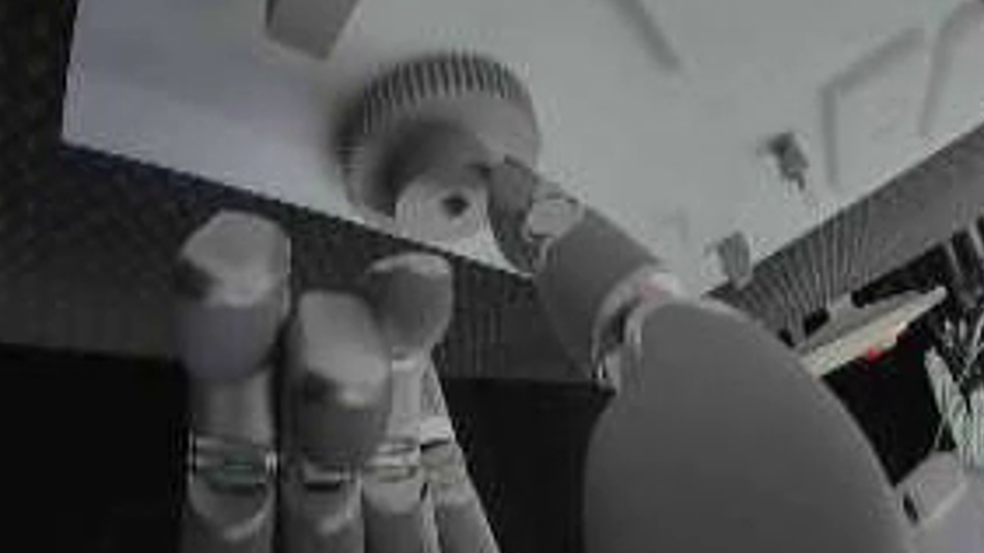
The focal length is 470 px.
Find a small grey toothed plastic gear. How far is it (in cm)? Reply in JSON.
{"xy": [418, 148], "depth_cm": 12.1}
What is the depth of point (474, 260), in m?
0.216
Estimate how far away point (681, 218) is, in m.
0.236
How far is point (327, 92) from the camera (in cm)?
11.2
